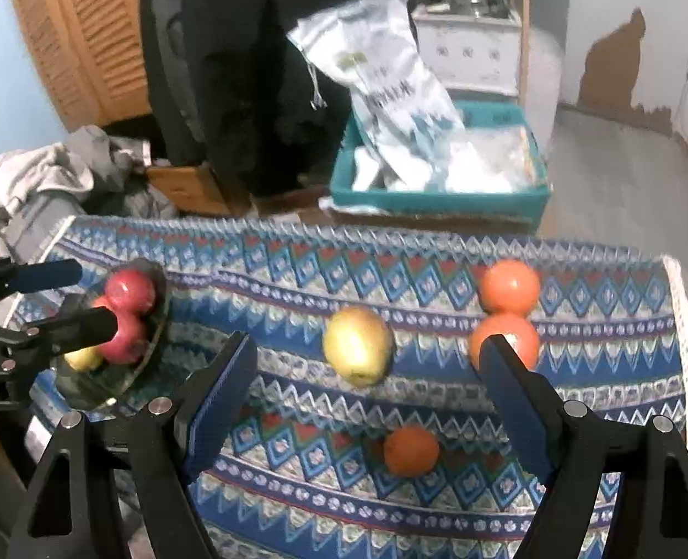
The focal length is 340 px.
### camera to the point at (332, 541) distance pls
about 9.1 inches

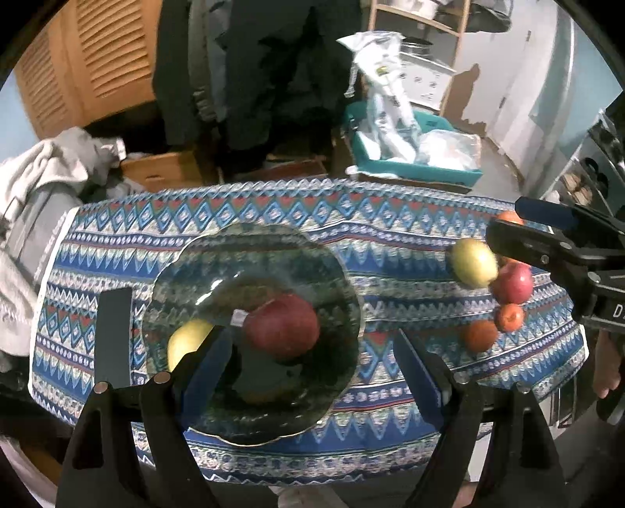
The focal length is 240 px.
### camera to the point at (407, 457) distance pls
about 7.0 inches

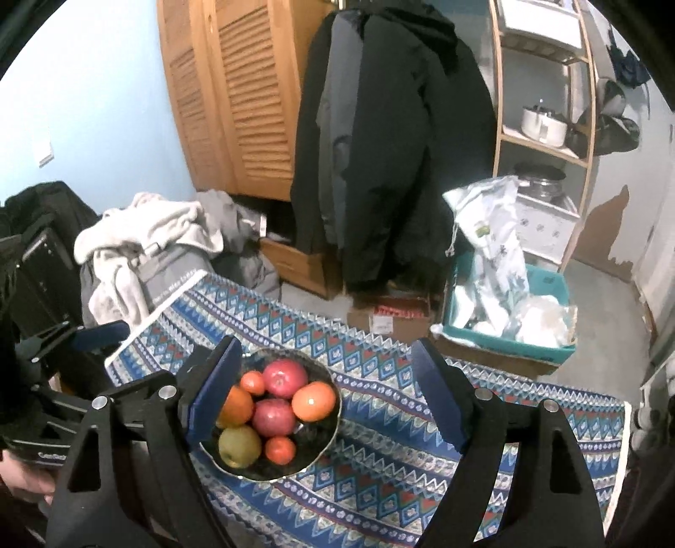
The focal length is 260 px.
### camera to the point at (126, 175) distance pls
about 33.7 inches

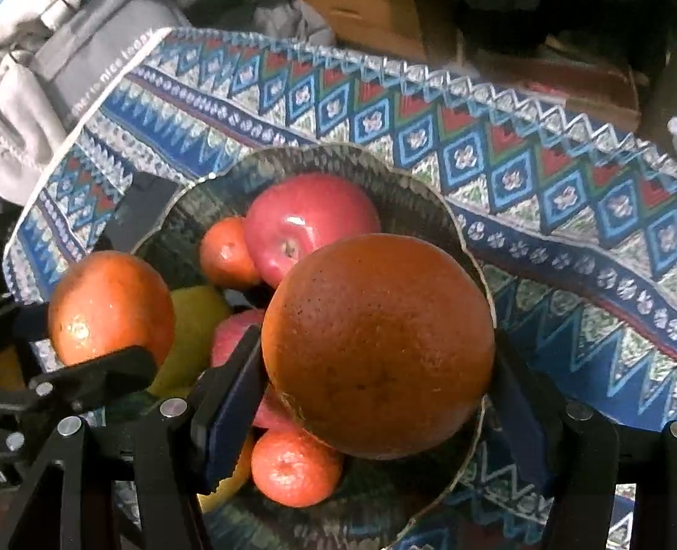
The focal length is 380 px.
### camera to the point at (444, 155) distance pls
about 9.1 inches

